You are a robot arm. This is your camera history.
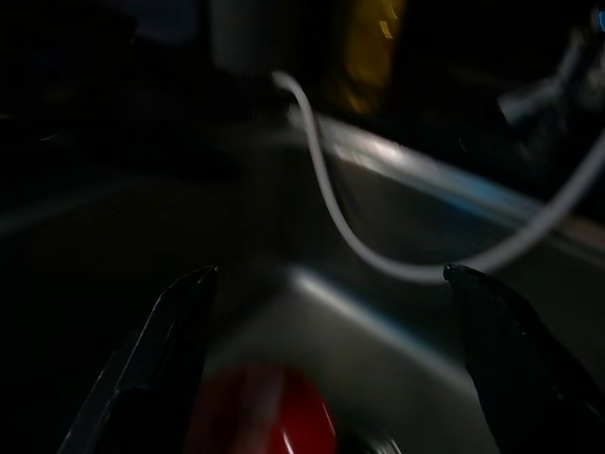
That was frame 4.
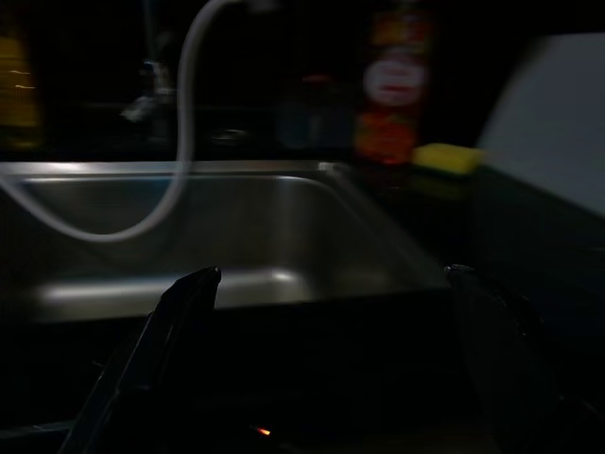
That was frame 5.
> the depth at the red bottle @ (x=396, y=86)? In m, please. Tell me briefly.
I'd say 0.541 meters.
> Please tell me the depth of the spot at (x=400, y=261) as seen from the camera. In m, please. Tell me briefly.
Its depth is about 0.370 meters.
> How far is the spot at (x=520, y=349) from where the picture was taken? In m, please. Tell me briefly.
Somewhere near 0.074 meters.
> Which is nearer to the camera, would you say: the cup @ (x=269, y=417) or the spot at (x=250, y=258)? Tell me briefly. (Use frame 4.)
Going with the cup @ (x=269, y=417).
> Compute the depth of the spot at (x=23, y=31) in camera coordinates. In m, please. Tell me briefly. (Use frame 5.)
The spot at (x=23, y=31) sits about 0.529 meters away.
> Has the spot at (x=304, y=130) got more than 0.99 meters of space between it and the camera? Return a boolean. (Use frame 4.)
False
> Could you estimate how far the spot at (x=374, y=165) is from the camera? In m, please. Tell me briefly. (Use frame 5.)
Looks like 0.595 meters.
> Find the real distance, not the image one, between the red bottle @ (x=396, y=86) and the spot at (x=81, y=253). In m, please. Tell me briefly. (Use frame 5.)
Looks like 0.530 meters.
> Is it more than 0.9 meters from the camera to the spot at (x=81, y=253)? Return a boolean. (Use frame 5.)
False
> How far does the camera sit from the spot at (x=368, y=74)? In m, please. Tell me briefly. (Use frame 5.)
I'd estimate 0.550 meters.
